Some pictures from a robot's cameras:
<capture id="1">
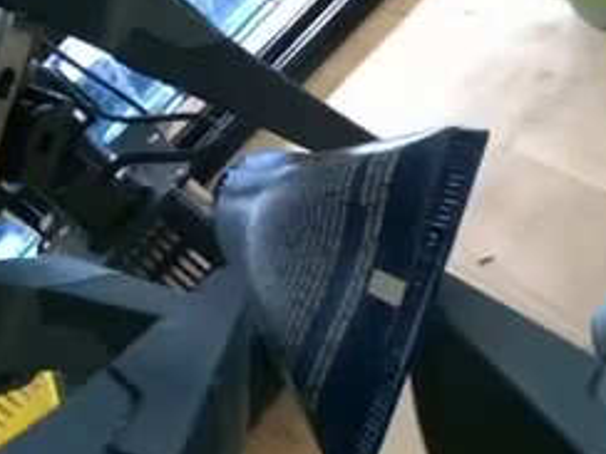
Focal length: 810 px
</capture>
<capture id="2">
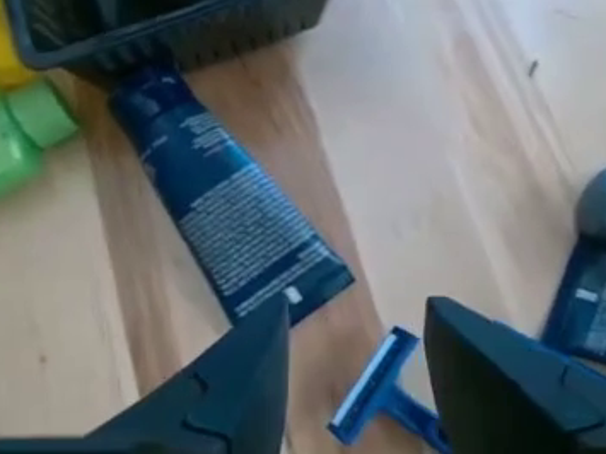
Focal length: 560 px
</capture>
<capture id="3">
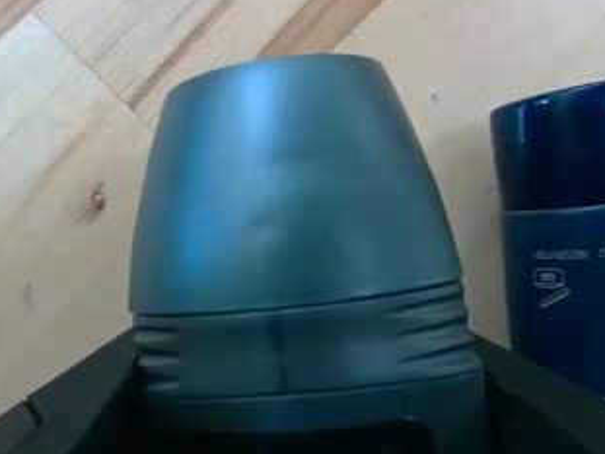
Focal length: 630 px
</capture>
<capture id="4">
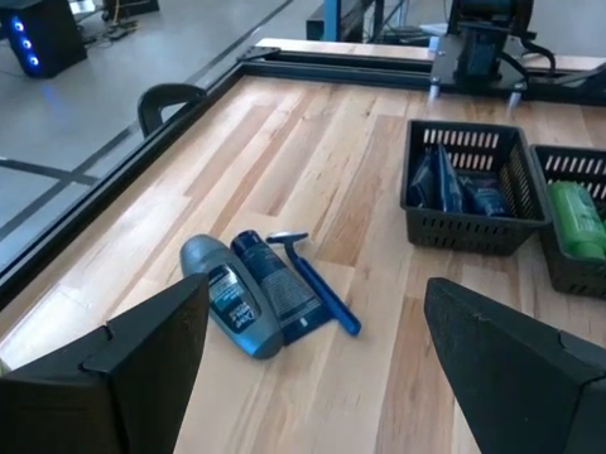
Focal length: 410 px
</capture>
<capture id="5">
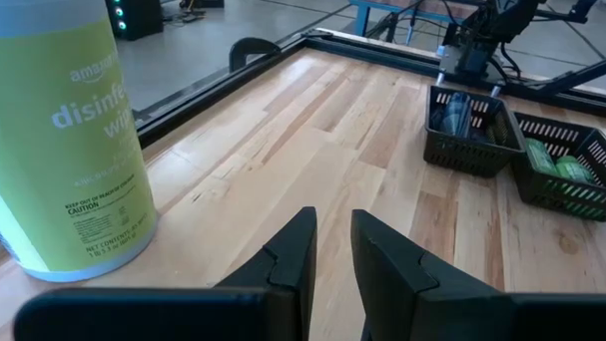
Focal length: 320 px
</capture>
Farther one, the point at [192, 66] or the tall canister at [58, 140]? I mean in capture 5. the point at [192, 66]
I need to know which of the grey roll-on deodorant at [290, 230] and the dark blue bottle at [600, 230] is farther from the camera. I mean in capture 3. the dark blue bottle
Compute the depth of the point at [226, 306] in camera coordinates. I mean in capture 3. 76 mm
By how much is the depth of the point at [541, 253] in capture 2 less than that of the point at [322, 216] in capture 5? 134 mm
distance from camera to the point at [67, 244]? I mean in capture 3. 103 mm
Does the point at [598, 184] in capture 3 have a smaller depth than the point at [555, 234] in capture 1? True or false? true
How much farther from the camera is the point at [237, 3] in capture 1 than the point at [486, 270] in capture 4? 3048 mm
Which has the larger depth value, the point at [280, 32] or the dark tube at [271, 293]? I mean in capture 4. the point at [280, 32]
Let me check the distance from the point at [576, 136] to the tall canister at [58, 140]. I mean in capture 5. 572 mm
